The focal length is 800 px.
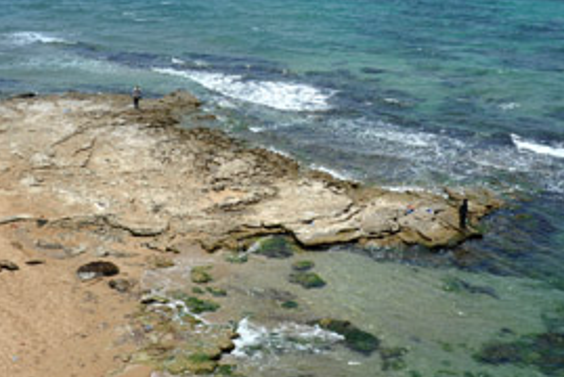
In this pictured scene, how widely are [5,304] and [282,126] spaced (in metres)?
19.7

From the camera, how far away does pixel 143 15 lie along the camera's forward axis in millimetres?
68175

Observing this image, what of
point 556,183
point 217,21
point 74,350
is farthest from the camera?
point 217,21

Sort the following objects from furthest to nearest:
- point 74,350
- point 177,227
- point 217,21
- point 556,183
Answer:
point 217,21 > point 556,183 > point 177,227 > point 74,350

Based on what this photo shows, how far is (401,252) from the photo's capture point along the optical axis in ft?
100

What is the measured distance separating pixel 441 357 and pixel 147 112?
2217 cm

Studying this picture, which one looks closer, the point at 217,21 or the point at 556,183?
the point at 556,183

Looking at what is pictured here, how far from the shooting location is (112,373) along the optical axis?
2302 centimetres

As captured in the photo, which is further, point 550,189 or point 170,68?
point 170,68

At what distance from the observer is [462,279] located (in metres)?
29.2

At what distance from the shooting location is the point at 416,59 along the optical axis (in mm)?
56274

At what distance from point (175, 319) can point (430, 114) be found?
23.9m

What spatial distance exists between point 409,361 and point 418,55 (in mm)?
36657

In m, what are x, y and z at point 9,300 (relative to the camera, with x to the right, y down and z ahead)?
(-8.68, 3.55, 25.55)

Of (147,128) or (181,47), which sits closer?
(147,128)

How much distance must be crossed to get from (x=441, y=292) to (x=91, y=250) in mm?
12505

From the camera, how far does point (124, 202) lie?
32295 millimetres

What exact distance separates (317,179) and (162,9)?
4151 centimetres

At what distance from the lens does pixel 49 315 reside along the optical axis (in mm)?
25299

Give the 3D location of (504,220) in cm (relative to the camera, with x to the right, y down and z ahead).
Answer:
(893, 126, 3322)

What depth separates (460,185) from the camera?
35.8 m

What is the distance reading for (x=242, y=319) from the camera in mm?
25988

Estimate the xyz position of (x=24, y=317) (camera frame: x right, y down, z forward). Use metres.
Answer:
(-7.99, 3.97, 24.92)
